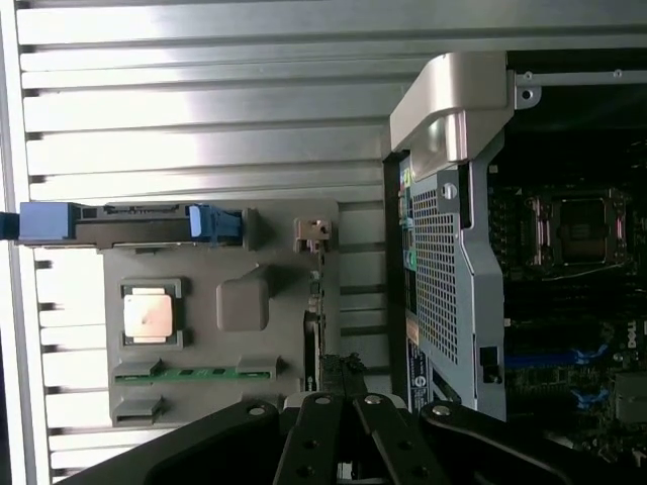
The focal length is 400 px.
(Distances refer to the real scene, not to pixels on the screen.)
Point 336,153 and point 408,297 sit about 15.0 centimeters from each other.
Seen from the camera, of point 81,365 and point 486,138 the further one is point 81,365.
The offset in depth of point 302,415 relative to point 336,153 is -27.8 centimeters.
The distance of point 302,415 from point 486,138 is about 17.9 centimeters.
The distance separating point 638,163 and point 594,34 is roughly 13.2 centimeters.
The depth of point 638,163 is 36.1 centimeters.
